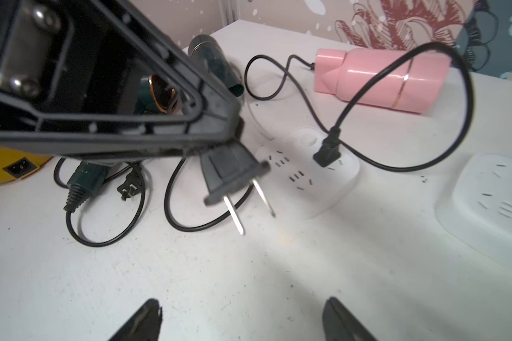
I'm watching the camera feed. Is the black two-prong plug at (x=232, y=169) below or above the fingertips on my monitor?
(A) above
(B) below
A
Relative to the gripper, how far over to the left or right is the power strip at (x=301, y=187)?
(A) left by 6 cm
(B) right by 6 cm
B
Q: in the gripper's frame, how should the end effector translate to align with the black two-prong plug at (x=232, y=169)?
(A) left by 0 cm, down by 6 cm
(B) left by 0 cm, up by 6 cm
B
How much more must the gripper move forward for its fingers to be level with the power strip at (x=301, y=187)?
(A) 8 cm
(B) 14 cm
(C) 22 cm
B
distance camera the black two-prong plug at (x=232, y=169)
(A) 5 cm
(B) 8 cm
B
